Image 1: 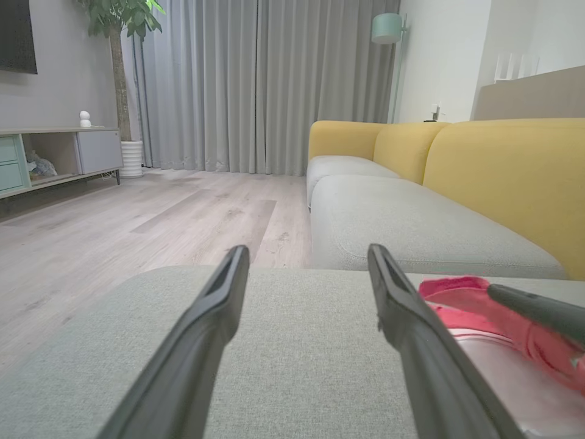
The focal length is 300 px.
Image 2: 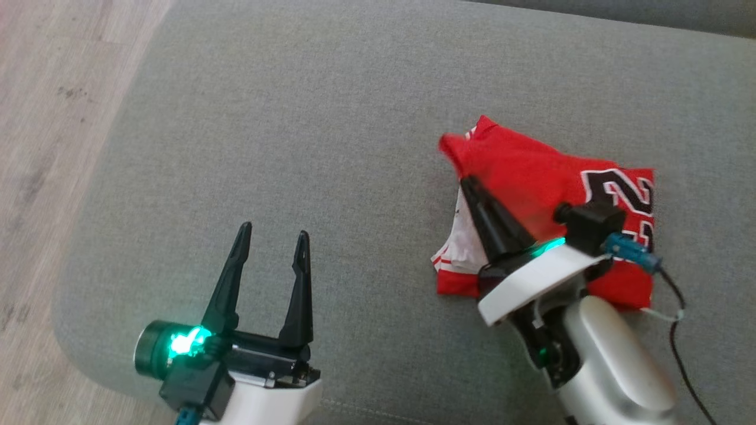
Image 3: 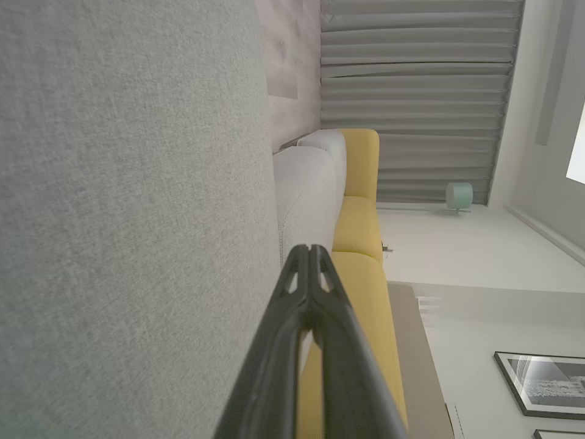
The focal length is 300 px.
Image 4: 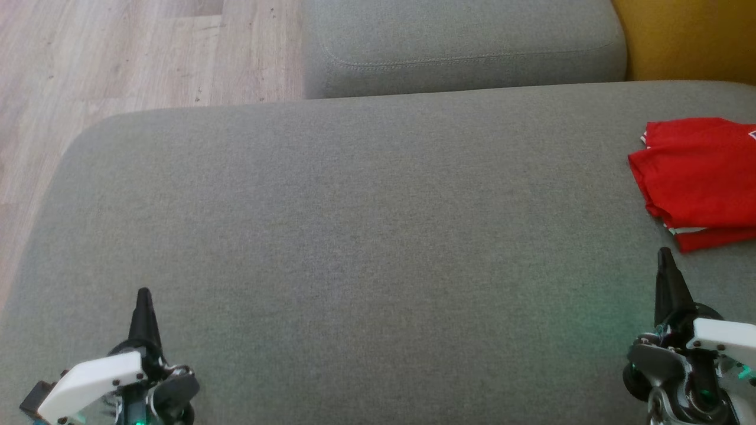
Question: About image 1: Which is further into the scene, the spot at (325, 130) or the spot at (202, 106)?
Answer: The spot at (202, 106)

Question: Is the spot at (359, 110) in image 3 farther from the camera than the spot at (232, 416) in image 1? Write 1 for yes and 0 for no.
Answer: 1

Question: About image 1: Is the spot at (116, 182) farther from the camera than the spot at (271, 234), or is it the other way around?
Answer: The spot at (116, 182)

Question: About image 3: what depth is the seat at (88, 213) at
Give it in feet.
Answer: Around 0.4ft

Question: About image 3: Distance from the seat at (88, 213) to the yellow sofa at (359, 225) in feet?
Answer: Around 6.8ft

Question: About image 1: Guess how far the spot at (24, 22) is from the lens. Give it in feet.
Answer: Around 6.6ft

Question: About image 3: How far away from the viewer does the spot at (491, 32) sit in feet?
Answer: Around 9.7ft

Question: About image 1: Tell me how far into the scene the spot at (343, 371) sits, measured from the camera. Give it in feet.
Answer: Around 0.9ft

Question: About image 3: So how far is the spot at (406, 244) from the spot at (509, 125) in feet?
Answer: Around 6.5ft

